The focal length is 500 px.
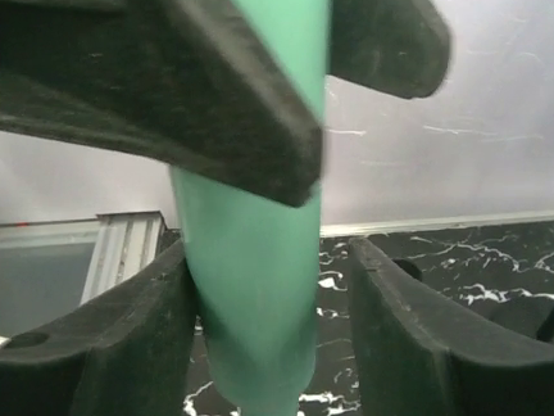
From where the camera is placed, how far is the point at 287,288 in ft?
0.376

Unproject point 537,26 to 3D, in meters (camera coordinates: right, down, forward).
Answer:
(0.280, -0.194, 0.524)

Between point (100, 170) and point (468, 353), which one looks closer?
point (468, 353)

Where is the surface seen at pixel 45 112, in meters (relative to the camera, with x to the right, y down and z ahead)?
(-0.039, -0.016, 0.084)

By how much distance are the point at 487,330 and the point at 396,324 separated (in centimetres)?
1.4

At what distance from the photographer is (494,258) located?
2.165 feet

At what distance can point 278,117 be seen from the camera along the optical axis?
0.204ft

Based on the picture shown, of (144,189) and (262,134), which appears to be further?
(144,189)

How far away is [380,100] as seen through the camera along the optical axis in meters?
0.594

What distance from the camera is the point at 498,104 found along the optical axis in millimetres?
604

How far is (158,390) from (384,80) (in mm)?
74

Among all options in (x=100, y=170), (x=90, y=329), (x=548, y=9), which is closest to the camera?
(x=90, y=329)

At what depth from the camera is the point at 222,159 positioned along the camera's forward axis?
0.234ft

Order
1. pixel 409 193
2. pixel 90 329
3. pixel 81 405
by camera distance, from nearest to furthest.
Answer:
pixel 81 405 → pixel 90 329 → pixel 409 193

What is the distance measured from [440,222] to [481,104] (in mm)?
178

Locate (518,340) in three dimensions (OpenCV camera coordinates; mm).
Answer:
(36, 20, 75)

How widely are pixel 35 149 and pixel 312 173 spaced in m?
0.660

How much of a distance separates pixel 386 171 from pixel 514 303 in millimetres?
228

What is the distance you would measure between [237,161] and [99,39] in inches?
1.05

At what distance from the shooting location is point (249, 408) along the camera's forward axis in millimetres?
148

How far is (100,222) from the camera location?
74.8 cm

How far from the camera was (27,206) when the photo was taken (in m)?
0.725

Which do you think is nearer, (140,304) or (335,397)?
(140,304)
